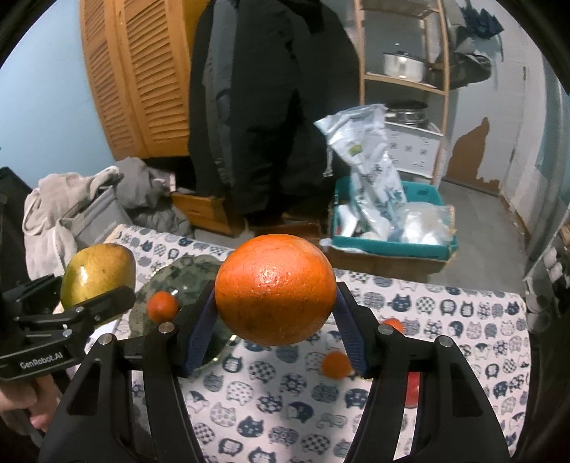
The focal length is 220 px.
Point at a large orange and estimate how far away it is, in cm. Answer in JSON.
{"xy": [276, 285], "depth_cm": 9.0}
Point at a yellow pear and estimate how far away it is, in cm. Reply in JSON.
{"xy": [98, 269], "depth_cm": 12.0}
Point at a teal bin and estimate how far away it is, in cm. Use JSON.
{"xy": [416, 192], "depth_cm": 61.4}
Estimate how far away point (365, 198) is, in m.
0.537
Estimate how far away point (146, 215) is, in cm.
87.2
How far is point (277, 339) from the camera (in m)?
0.093
